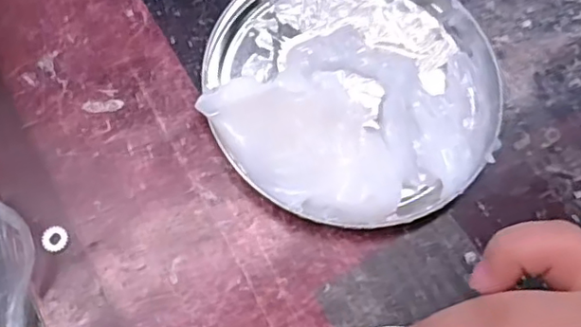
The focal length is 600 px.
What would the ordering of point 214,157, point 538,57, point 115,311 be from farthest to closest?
point 538,57 > point 214,157 > point 115,311

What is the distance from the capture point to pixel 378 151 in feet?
0.843

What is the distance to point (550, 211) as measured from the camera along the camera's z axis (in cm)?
27.2

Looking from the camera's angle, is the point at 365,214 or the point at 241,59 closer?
the point at 365,214

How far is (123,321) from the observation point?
0.777 feet

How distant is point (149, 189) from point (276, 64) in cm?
8.3

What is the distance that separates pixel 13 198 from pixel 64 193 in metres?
0.021

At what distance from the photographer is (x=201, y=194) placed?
0.256 metres

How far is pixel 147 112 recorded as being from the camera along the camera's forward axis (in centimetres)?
26.4

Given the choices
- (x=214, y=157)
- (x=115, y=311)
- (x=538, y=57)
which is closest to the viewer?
(x=115, y=311)

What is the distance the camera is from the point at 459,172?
26.2 centimetres

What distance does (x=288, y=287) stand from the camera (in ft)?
0.815

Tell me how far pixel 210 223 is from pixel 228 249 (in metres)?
0.013

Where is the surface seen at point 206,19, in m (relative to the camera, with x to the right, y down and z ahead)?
(-0.041, -0.070, 0.282)

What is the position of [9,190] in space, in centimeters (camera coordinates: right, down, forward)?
(-12.0, 1.2, 24.4)

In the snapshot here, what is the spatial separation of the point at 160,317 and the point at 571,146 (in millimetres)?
193

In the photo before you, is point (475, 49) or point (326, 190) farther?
point (475, 49)

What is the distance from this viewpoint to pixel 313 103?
0.243 m

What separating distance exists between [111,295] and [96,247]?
2.1cm

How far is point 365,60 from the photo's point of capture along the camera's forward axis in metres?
0.278

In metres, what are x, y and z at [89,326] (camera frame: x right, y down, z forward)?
(-0.080, 0.065, 0.235)

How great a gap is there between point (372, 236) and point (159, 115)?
0.107m
